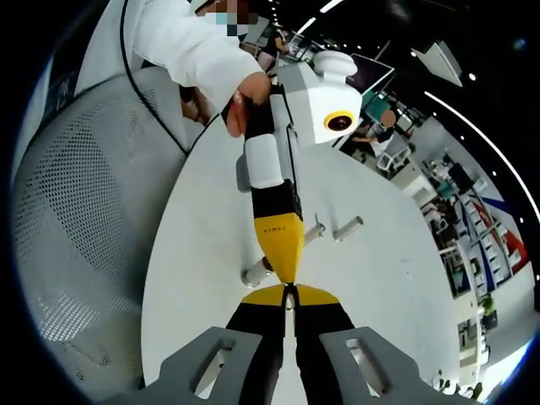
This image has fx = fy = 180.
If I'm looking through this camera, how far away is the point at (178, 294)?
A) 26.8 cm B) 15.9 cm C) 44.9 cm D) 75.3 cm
B
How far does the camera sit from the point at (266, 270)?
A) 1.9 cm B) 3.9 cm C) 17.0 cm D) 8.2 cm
C
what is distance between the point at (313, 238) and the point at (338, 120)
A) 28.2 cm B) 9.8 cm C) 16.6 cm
C
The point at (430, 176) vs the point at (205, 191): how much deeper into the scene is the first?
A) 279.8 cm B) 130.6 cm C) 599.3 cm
A
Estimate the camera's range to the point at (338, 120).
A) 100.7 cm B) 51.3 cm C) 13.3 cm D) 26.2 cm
C
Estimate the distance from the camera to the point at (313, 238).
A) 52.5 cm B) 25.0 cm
B
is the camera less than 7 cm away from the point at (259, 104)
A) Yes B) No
B
